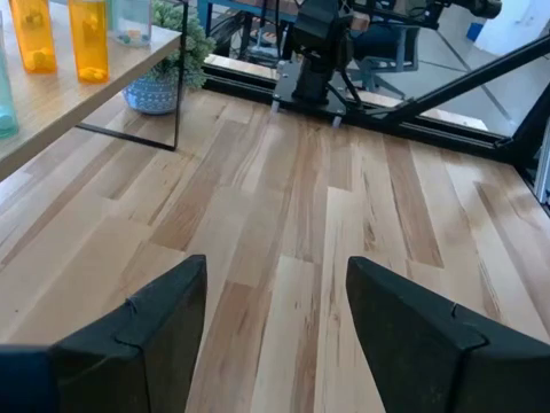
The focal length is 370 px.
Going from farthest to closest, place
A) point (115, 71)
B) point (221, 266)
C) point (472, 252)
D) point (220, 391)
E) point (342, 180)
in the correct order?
point (342, 180), point (472, 252), point (221, 266), point (115, 71), point (220, 391)

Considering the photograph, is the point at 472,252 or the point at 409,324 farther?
the point at 472,252

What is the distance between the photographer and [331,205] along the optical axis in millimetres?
457

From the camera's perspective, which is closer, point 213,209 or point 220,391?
point 220,391

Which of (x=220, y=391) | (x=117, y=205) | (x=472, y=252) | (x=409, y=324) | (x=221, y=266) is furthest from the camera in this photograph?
(x=472, y=252)

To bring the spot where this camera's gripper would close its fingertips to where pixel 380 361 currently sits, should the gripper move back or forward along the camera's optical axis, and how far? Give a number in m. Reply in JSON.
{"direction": "back", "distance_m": 0.023}

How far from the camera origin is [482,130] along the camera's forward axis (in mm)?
696

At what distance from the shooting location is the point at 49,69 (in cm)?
26.1

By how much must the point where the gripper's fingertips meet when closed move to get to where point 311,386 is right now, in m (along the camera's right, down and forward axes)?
(0.024, 0.114, 0.167)

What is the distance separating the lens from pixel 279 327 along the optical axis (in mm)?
309

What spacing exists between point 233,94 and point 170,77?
174 millimetres

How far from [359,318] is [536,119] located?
0.659 meters

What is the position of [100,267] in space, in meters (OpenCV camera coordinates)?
(-0.154, 0.054, 0.315)

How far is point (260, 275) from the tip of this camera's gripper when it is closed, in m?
0.243

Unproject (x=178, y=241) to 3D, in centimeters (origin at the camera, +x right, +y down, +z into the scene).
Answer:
(-9.5, 3.4, 35.9)

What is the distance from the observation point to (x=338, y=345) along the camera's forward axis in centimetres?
30.8

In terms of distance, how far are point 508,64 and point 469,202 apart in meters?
0.215

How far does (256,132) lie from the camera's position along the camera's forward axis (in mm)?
564

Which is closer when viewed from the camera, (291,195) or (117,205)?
(117,205)

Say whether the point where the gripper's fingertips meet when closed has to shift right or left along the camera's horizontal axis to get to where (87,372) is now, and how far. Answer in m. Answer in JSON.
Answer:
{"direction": "left", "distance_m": 0.022}

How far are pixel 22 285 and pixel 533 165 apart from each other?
2.403ft

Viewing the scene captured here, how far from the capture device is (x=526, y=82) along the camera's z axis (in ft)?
9.793

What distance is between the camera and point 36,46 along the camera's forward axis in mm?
251

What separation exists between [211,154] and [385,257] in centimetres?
25.4

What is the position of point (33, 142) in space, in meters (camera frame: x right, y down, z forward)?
(-0.136, -0.036, 0.200)

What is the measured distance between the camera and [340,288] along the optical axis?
0.357 m

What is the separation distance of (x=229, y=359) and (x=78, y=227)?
19.4cm
